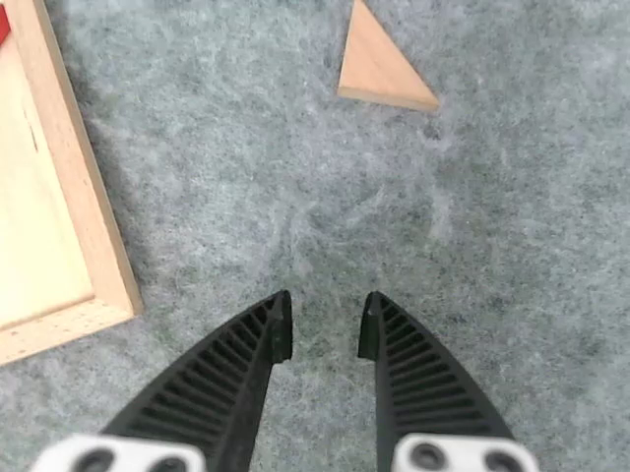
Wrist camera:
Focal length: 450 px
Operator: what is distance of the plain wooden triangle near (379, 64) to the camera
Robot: About 0.152 metres
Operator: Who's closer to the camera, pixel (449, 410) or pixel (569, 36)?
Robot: Pixel (449, 410)
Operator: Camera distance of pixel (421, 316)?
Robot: About 0.152 metres
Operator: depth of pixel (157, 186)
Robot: About 0.153 metres
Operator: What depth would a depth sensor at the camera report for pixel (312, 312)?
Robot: About 0.150 metres
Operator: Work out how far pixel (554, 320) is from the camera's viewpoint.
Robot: About 0.153 metres
